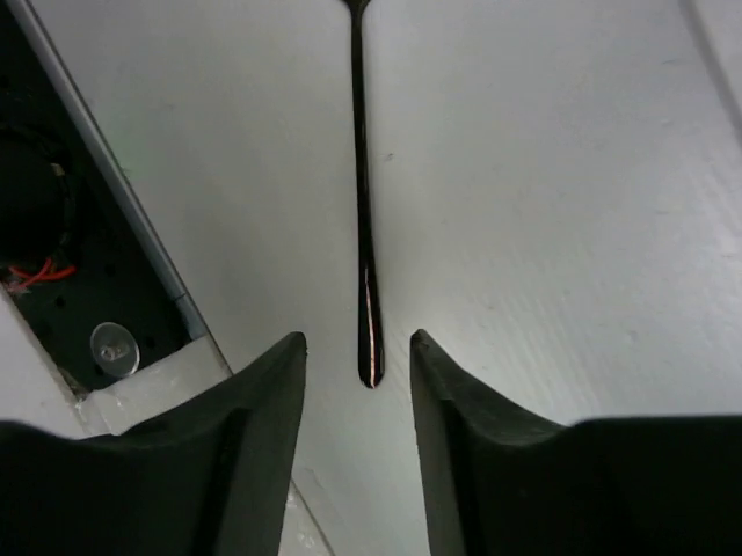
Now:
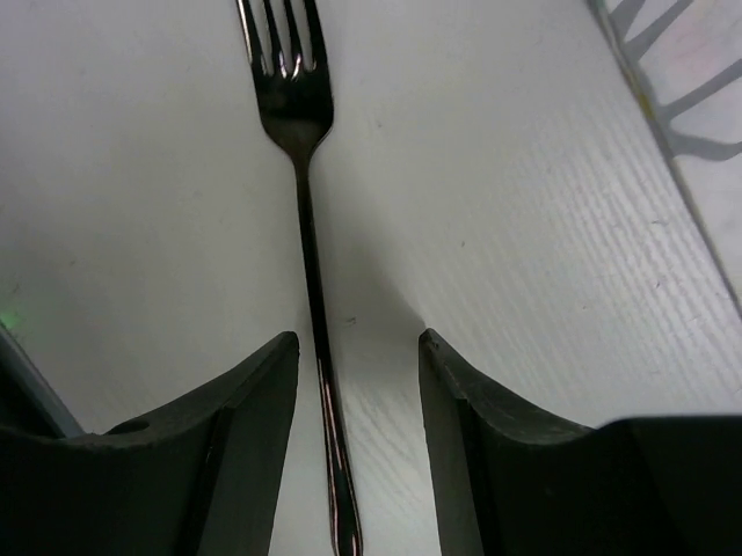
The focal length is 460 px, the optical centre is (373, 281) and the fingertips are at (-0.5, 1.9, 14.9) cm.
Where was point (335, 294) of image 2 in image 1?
[375, 139]
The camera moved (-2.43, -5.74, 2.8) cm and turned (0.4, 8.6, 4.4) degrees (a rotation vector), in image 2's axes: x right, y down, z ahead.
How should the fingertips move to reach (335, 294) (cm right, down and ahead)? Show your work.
Match in image 1: (375, 139)
Lens distortion: small
Without the rotation = (375, 139) rotated by (-0.4, -8.6, -4.4) degrees = (295, 144)
Parallax in y = 144 - 294 = -150 px
Pixels from centre = 144 - 281 = -137 px
Depth = (focal length · move down - pixels from centre · move ahead) / parallax = (460 · (-5.74) - (-137) · 2.8) / (-150) = (-2640.4 - (-383.6)) / (-150) = -2256.8 / (-150) = 15.0 cm
Right of the camera = (x - centre x) · depth / focal length = (335 - 373) · 15.0 / 460 = -1.2 cm
Down from the camera = (y - centre y) · depth / focal length = (294 - 281) · 15.0 / 460 = 0.4 cm
From the fingertips = (right, down, depth) - fingertips = (-1.2, 0.4, 15.0) - (-0.5, 1.9, 14.9) = (-0.7, -1.5, 0.1) cm
Between the fingers? maybe
